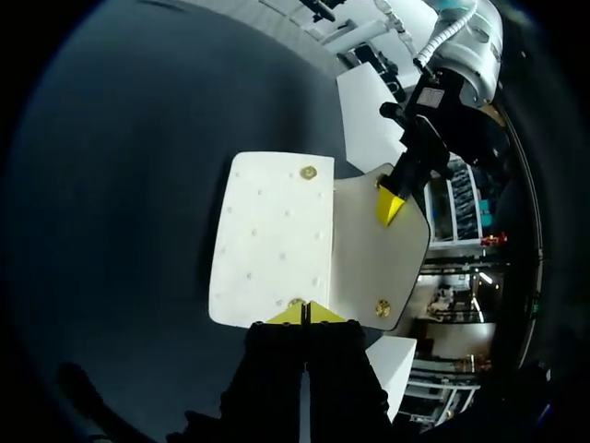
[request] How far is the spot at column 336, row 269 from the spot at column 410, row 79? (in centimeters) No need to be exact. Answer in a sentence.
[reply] In the real scene, the spot at column 336, row 269 and the spot at column 410, row 79 are separated by 338 centimeters, point to point.
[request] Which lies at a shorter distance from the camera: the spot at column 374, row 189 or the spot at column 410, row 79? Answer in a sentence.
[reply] Between the spot at column 374, row 189 and the spot at column 410, row 79, the one closer to the camera is the spot at column 374, row 189.
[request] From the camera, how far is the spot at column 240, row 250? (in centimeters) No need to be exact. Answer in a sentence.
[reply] The distance between the camera and the spot at column 240, row 250 comes out to 19 centimeters.
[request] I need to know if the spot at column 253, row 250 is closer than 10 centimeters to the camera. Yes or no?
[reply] No
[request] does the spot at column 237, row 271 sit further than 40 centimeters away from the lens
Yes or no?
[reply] No
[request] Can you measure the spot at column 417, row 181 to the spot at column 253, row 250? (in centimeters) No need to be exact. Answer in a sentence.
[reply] The Euclidean distance from the spot at column 417, row 181 to the spot at column 253, row 250 measures 19 centimeters.
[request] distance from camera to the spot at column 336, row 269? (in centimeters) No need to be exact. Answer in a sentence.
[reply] The camera sees the spot at column 336, row 269 at a depth of 24 centimeters.
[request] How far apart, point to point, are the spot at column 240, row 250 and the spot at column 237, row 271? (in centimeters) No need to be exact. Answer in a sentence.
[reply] Taking depth into account, the spot at column 240, row 250 and the spot at column 237, row 271 are 2 centimeters apart.
